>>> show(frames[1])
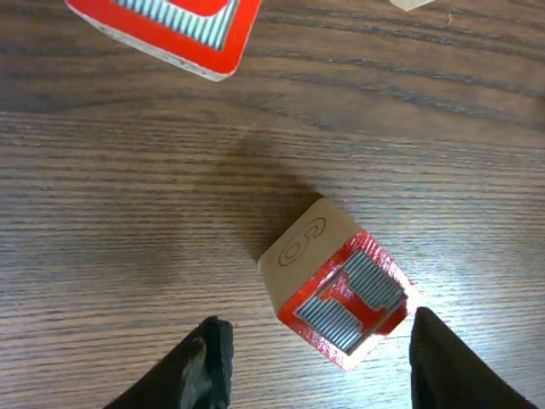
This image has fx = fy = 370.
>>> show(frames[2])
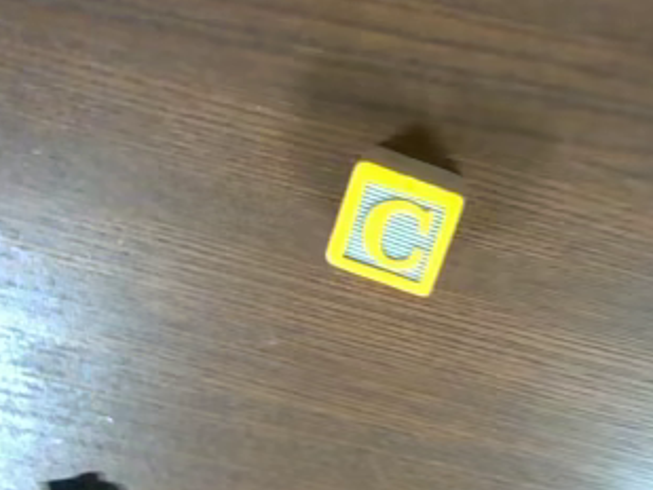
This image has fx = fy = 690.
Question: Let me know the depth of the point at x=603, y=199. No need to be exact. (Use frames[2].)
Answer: Approx. 0.20 metres.

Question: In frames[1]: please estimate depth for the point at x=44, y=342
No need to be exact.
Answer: Approx. 0.11 metres.

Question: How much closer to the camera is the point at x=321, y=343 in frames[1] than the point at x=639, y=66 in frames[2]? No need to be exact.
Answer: 0.09 metres.

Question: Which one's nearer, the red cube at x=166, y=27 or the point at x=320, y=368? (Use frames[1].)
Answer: The red cube at x=166, y=27.

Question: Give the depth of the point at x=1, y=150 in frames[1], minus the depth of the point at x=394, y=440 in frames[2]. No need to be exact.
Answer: -0.13 metres.

